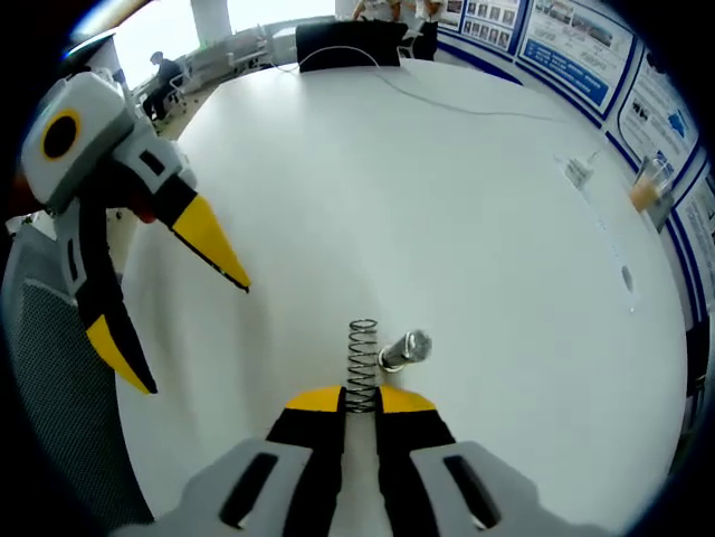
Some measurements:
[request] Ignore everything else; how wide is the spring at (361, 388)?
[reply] 15 millimetres
